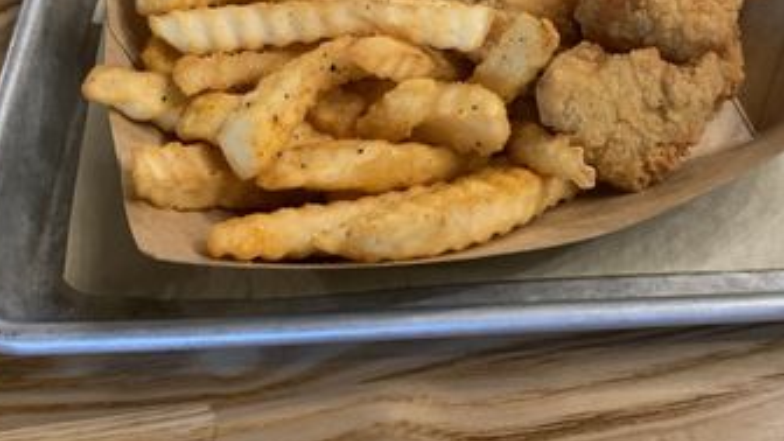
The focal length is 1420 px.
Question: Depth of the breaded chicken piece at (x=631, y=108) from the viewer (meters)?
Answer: 0.373 meters, roughly.

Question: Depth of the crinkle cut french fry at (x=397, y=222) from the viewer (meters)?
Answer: 0.339 meters, roughly.

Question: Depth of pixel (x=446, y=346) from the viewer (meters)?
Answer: 0.354 meters, roughly.

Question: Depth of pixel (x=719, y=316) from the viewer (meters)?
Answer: 0.348 meters, roughly.

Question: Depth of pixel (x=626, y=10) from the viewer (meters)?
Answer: 0.381 meters, roughly.

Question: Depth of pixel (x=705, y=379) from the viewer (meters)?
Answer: 0.350 meters, roughly.

